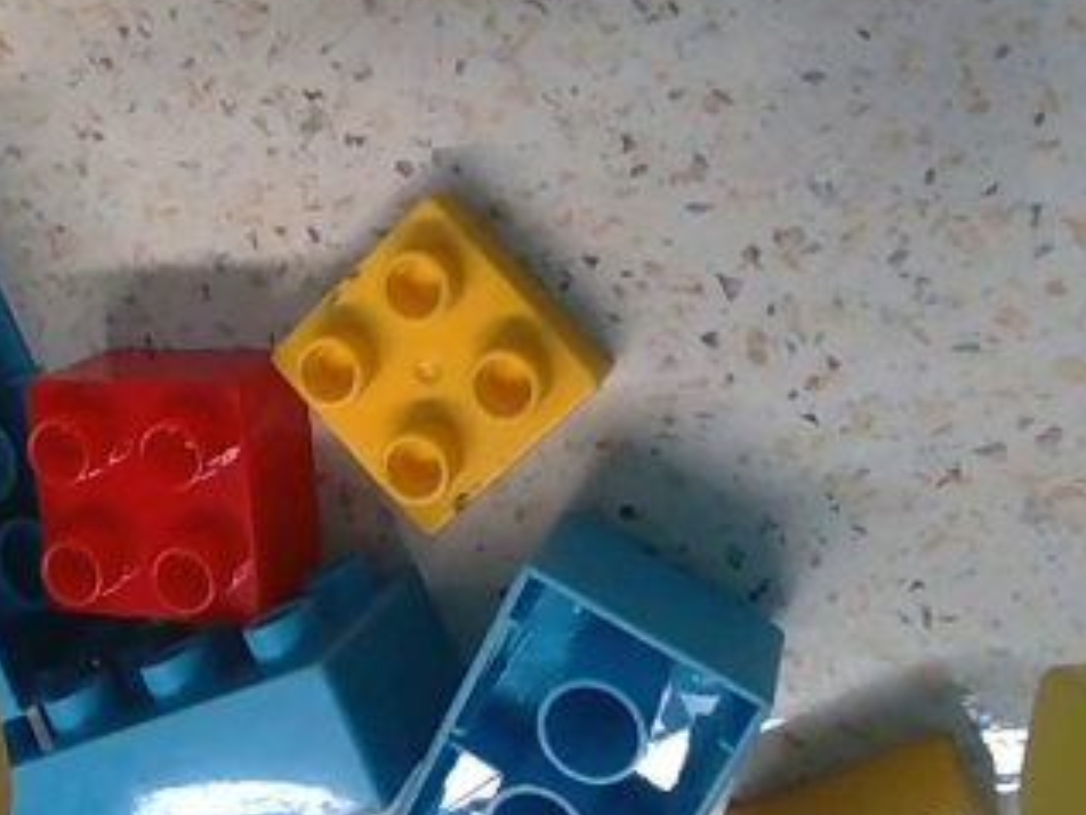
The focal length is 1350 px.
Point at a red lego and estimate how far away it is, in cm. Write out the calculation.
Location: (169, 460)
Endpoints: (39, 486), (313, 486)
Apparent size = 313 - 39 = 274 px
Actual size ~ 3.6 cm
Depth = focal length * actual size / apparent size = 1350 * 3.6 / 274 = 17.7 cm
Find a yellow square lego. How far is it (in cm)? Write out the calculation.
Location: (436, 361)
Endpoints: (355, 272), (522, 453)
Apparent size = sqrt((522 - 355)**2 + (453 - 272)**2) = 246 px
Actual size ~ 3.1 cm
Depth = focal length * actual size / apparent size = 1350 * 3.1 / 246 = 17.0 cm
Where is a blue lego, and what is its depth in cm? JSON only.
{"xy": [597, 734], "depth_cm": 15.9}
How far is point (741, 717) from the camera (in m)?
0.150
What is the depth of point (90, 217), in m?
0.190
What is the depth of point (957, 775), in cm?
16.0
